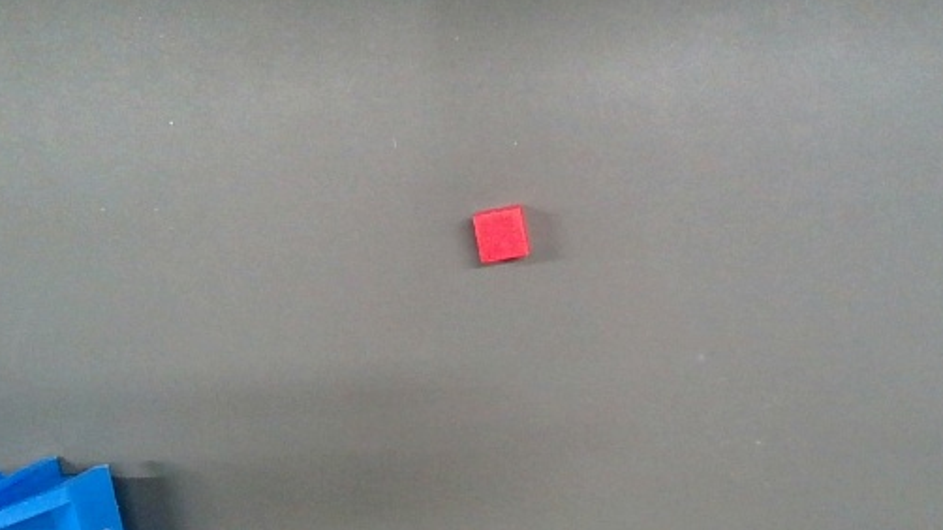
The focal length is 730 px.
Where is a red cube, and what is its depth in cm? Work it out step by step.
Position in the image: (500, 233)
Edges: (497, 209), (506, 259)
Size in pixels = √((506 − 497)² + (259 − 209)²) = 51 px
True size ≈ 3.8 cm
Depth = focal length × true size ÷ size in pixels = 730 × 3.8 ÷ 51 = 54.4 cm
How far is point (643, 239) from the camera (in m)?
0.559
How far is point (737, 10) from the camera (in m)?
0.520
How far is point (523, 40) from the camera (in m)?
0.534
